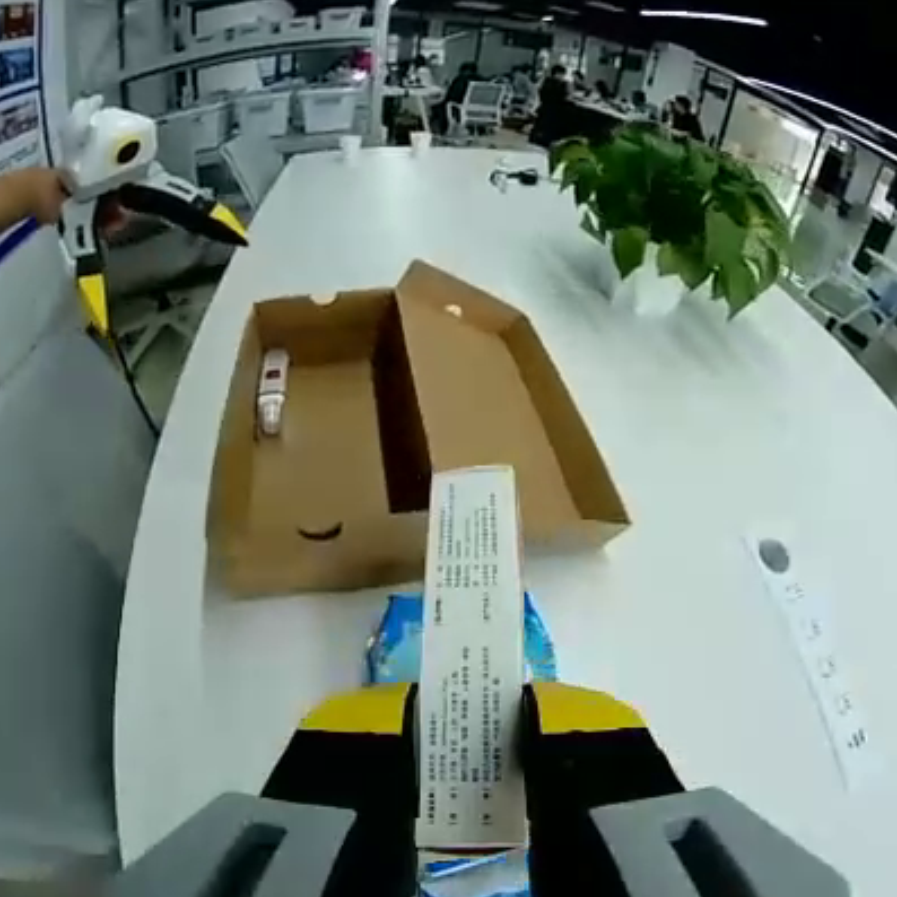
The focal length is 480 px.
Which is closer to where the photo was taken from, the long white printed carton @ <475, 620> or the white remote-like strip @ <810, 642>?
That's the long white printed carton.

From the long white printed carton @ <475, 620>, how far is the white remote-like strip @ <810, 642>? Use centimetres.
I'd say 39.9 cm.

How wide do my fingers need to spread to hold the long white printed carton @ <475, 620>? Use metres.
0.026 m or so.

